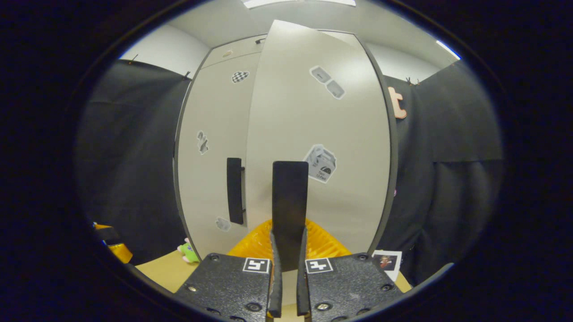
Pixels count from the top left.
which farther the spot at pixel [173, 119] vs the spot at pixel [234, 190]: The spot at pixel [173, 119].
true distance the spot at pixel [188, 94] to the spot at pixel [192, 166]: 25.0 centimeters.
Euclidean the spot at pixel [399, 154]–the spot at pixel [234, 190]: 88.0 centimeters.
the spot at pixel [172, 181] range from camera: 73.6 centimeters.
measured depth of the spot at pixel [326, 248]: 8.0 centimeters.
